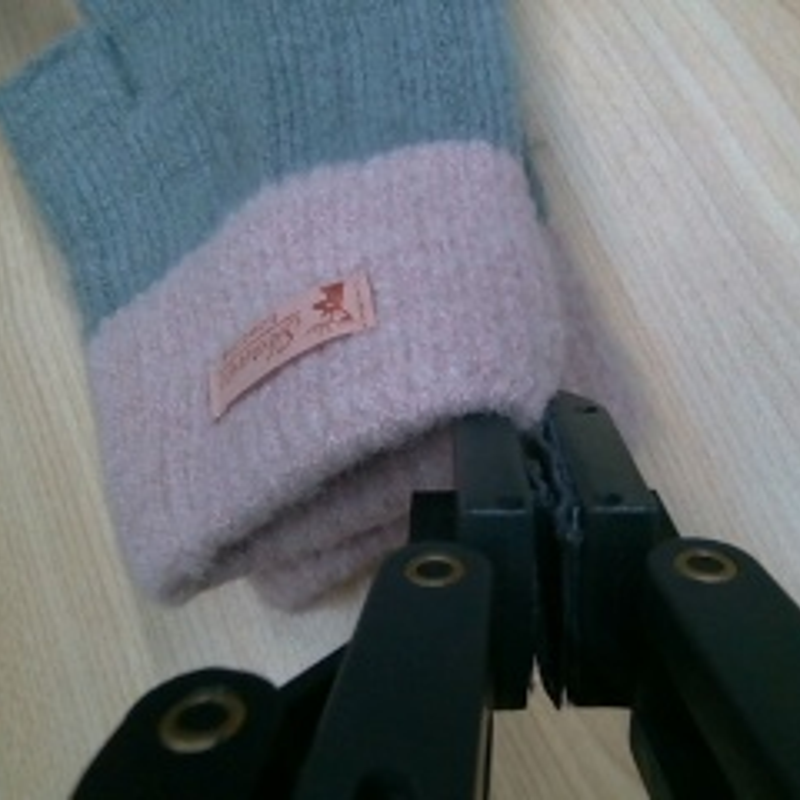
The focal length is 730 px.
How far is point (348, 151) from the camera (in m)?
0.145
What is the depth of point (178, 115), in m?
0.161
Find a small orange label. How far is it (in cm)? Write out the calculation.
Pixel: (325, 315)
Opposite edges: (210, 385), (368, 291)
Size in the image = sqrt((368 - 210)**2 + (385 - 291)**2) = 184 px
Real size ~ 2.9 cm
Distance = focal length * real size / size in the image = 730 * 2.9 / 184 = 11.5 cm
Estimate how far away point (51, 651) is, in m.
0.142
